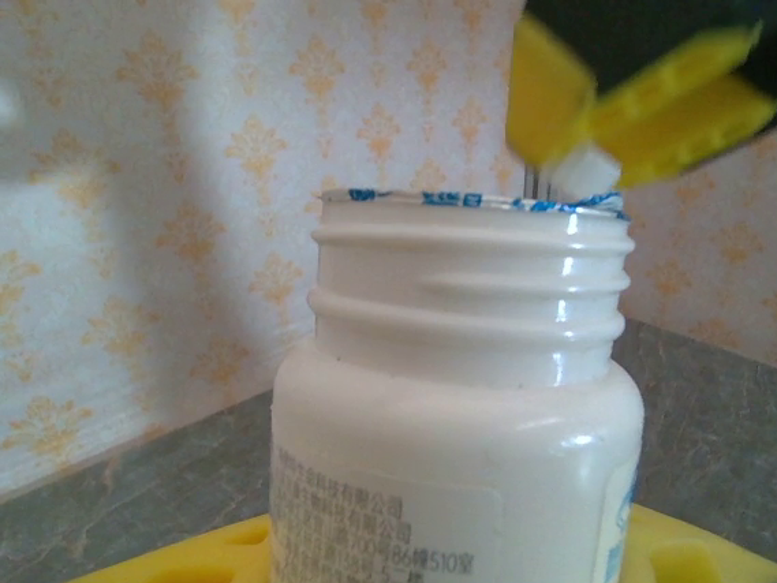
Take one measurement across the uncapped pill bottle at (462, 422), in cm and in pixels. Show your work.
True size ≈ 4.0 cm
Edges: (272, 422), (642, 422)
Size in the image = 642 - 272 = 370 px
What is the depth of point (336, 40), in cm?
49.4
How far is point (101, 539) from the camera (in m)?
0.363
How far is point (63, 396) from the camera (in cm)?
41.8
